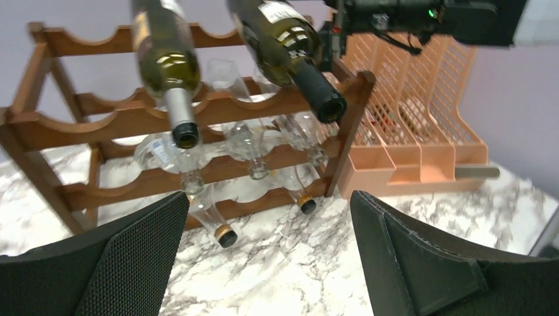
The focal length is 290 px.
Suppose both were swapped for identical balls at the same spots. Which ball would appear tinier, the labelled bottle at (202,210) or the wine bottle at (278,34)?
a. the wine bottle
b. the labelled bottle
b
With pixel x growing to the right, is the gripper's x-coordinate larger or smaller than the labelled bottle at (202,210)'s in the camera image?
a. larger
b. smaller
a
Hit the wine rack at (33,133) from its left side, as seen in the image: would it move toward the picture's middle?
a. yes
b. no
a
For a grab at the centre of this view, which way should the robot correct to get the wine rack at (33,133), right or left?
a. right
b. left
b
